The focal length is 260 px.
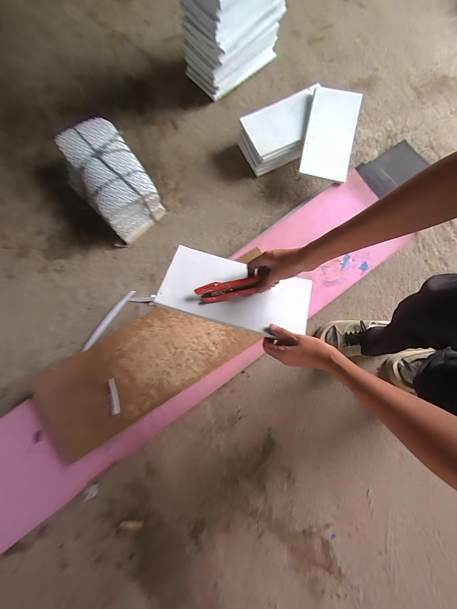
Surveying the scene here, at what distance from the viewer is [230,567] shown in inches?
24.73

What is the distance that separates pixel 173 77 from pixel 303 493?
4.458ft

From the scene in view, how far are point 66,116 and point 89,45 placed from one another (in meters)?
0.28

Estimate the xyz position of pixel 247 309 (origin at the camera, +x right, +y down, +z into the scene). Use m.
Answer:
(0.034, 0.010, 0.467)

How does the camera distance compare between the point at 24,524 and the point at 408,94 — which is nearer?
the point at 24,524

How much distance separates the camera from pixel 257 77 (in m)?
0.89

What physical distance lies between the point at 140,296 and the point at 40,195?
1.452 feet

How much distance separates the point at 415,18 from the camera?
97.7cm

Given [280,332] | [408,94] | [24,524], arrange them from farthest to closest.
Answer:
[408,94] > [24,524] > [280,332]

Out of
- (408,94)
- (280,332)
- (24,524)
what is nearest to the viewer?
(280,332)

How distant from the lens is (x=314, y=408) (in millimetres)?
714

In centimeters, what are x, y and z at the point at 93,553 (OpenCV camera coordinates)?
(-33.8, 62.6, 64.8)

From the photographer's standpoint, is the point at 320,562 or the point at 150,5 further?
the point at 150,5

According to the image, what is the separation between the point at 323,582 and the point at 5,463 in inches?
33.25

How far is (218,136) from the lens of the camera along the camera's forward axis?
2.785ft

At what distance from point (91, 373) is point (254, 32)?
108.7cm

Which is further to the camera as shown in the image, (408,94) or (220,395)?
(408,94)

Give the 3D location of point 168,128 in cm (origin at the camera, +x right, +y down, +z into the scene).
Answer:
(-20.0, -58.7, 85.9)

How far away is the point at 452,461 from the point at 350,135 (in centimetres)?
85.4

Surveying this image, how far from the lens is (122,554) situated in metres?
0.65

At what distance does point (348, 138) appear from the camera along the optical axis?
770 mm

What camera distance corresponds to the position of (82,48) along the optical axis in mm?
930

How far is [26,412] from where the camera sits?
659 mm
